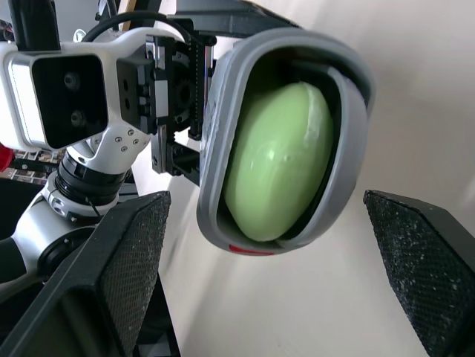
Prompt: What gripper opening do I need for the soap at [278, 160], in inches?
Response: roughly 1.0 in

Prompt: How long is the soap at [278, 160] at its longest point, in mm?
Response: It's 46 mm long.

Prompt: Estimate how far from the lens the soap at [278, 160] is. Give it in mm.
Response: Depth: 70 mm.

